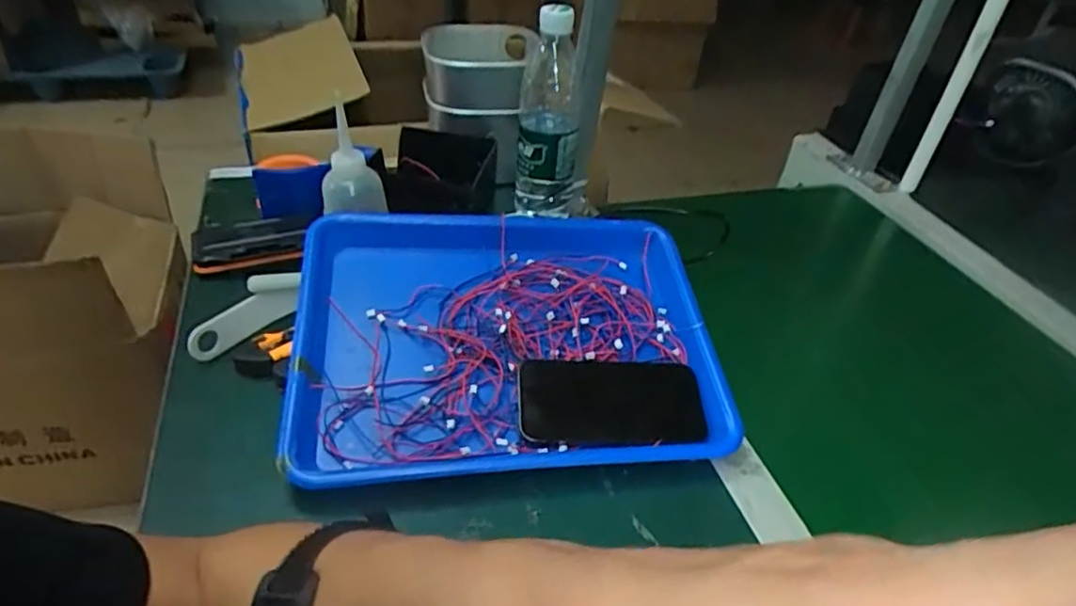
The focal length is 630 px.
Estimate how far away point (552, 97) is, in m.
0.65
